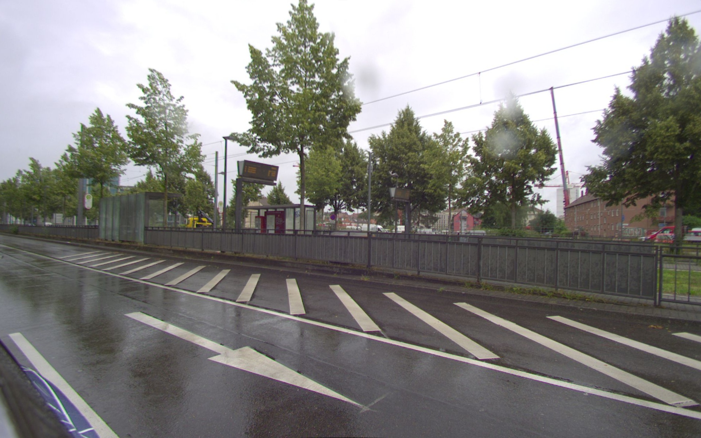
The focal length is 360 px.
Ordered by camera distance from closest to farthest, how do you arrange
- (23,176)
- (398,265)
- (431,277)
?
1. (431,277)
2. (398,265)
3. (23,176)

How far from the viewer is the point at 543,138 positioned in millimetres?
28132

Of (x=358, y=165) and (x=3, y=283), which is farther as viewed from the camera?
(x=358, y=165)

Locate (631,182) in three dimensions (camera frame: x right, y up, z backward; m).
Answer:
(19.62, 2.34, -24.99)

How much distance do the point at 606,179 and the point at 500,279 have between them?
24326 mm

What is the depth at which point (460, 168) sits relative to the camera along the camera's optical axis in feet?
63.6

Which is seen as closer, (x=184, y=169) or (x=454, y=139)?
(x=184, y=169)

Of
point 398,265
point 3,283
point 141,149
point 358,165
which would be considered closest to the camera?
point 398,265

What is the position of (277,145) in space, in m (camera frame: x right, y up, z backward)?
(-2.34, 2.44, -12.64)

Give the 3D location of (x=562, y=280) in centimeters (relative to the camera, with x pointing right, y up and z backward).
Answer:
(392, -111, -657)

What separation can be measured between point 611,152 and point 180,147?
2683 centimetres

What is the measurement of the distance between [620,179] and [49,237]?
149ft

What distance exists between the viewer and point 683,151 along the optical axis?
2144 cm

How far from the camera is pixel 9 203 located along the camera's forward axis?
51214 mm

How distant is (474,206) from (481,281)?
990 inches

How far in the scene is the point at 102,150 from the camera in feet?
75.7

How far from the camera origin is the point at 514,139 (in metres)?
27.9

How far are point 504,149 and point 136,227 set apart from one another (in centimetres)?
2598

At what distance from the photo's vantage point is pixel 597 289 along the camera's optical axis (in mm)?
6264

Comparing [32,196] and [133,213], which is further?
[32,196]

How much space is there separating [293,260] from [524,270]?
6705mm

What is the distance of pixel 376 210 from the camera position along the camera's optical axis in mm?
37990

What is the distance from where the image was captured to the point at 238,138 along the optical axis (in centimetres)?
1238
